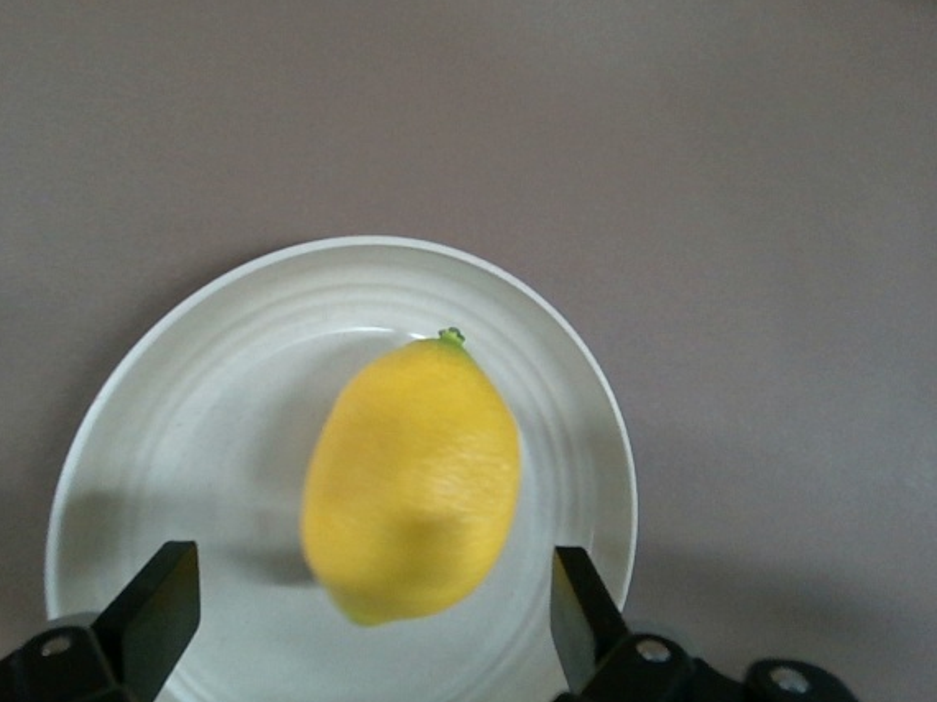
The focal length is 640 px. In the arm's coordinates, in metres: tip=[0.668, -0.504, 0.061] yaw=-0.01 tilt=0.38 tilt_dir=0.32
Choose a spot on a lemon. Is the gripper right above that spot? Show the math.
Lemon: pixel (413, 480)
Where the gripper would land: (376, 580)
Gap right in the picture ≈ 0.008 m
Gap up in the picture ≈ 0.027 m
Picture right, in the arm's axes = (cos(yaw), sin(yaw)) = (cos(-0.01), sin(-0.01)) = (1.000, -0.010)
Picture up, in the arm's axes = (-sin(yaw), cos(yaw)) = (0.010, 1.000)
Move = gap right × picture right + gap up × picture up = 0.008 × (1.000, -0.010) + 0.027 × (0.010, 1.000) = (0.008, 0.027) m
New position = tip + move = (0.668, -0.504) + (0.008, 0.027) = (0.676, -0.477) m
Distance to move = √(0.008² + 0.027²) = 0.028 m
Lined up (within 0.02 m)? 0.028 ≥ 0.02, so no
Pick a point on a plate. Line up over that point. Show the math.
Plate: pixel (198, 438)
Where the gripper would land: (376, 580)
Gap right in the picture ≈ -0.041 m
Gap up in the picture ≈ 0.034 m
Picture right, in the arm's axes = (cos(yaw), sin(yaw)) = (cos(-0.01), sin(-0.01)) = (1.000, -0.010)
Picture up, in the arm's axes = (-sin(yaw), cos(yaw)) = (0.010, 1.000)
Move = gap right × picture right + gap up × picture up = -0.041 × (1.000, -0.010) + 0.034 × (0.010, 1.000) = (-0.041, 0.034) m
New position = tip + move = (0.668, -0.504) + (-0.041, 0.034) = (0.627, -0.470) m
Distance to move = √((-0.041)² + 0.034²) = 0.053 m
Already lined up (within 0.02 m)? 0.053 ≥ 0.02, so no
